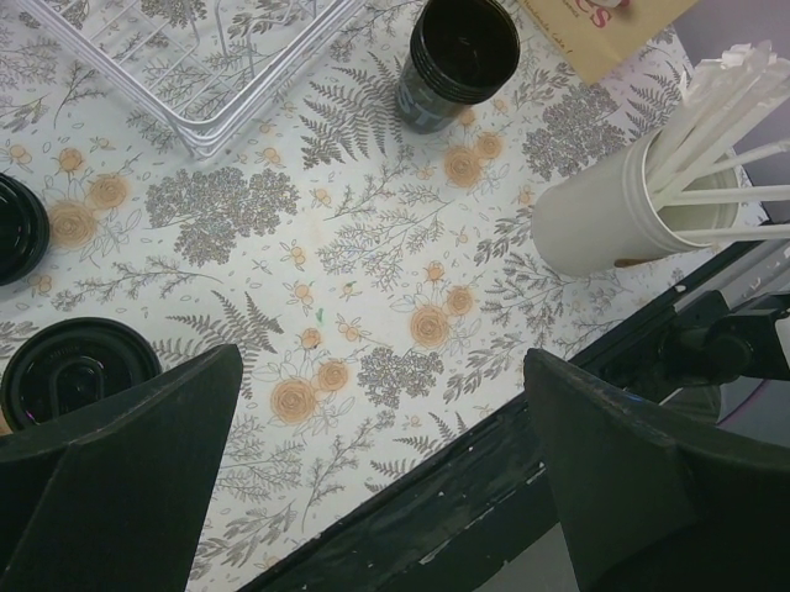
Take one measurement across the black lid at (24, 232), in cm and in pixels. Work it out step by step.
Physical size ~ 6.5 cm
Edges: (24, 186), (24, 275)
Size in pixels = 275 - 186 = 89 px
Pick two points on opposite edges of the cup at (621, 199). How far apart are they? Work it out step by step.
Physical size ~ 9.9 cm
Edges: (601, 162), (655, 259)
Size in pixels = sqrt((655 - 601)**2 + (259 - 162)**2) = 111 px
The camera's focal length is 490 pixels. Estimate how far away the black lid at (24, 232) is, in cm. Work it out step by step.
Distance from the camera = focal length * physical size / size in pixels = 490 * 6.5 / 89 = 35.8 cm
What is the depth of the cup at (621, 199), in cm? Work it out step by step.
Distance from the camera = focal length * physical size / size in pixels = 490 * 9.9 / 111 = 43.7 cm
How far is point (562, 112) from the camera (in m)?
0.55
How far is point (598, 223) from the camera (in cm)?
43.2
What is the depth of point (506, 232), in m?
0.51
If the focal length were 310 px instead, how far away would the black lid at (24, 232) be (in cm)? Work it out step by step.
Distance from the camera = focal length * physical size / size in pixels = 310 * 6.5 / 89 = 22.6 cm
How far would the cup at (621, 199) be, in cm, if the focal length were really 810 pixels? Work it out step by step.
Distance from the camera = focal length * physical size / size in pixels = 810 * 9.9 / 111 = 72.2 cm
